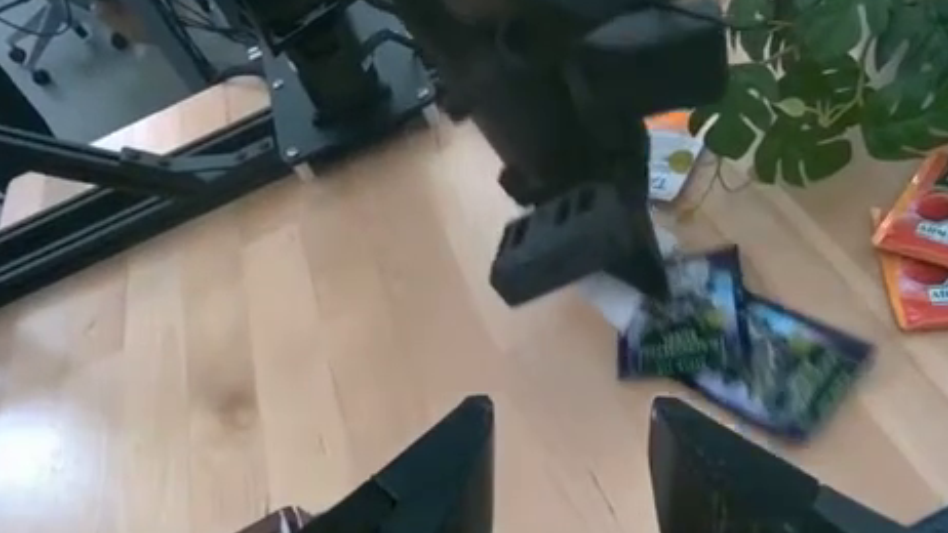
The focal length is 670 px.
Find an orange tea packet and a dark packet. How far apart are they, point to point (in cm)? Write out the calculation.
Orange tea packet: pixel (940, 300), depth ≈ 30.9 cm
Dark packet: pixel (680, 337), depth ≈ 33.8 cm
Offset in the image plane ≈ 11.7 cm
Depth offset = 33.8 − 30.9 = 2.9 cm
Total distance = √(offset in the image plane² + depth offset²) = √(11.7² + 2.9²) = 12.1 cm
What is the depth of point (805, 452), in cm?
29.0
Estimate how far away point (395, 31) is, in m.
0.504
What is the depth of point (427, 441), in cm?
8.7
